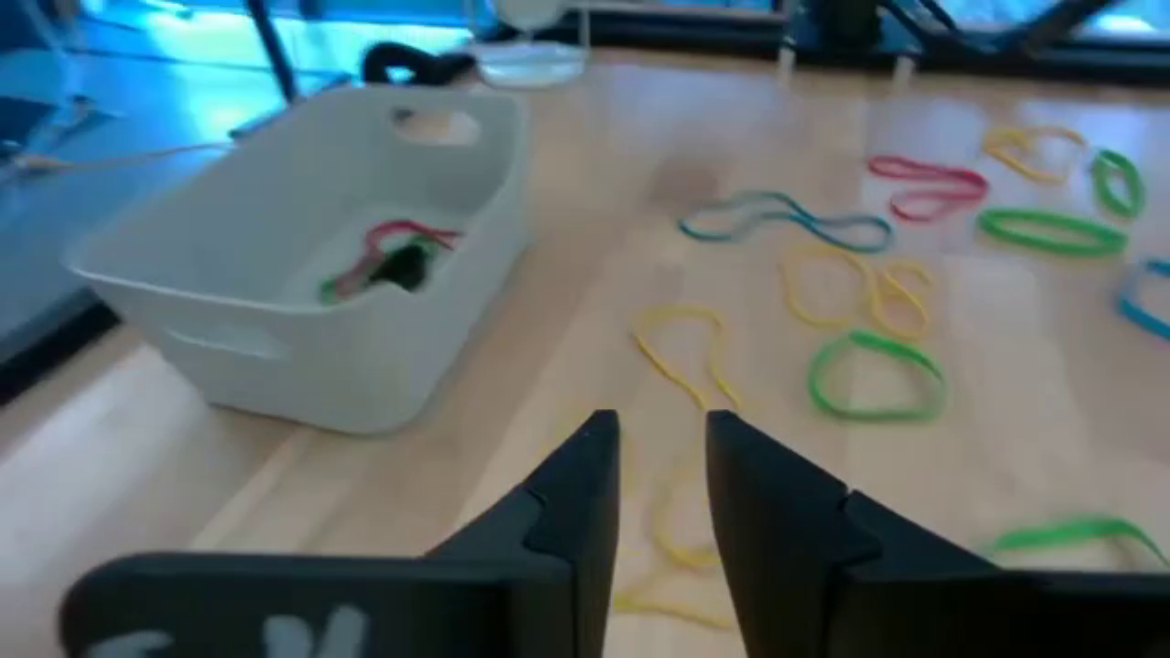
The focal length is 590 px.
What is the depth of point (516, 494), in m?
0.072
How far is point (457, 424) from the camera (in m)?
0.266
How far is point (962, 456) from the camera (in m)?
0.244
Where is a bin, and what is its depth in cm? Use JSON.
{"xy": [313, 256], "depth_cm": 36.1}
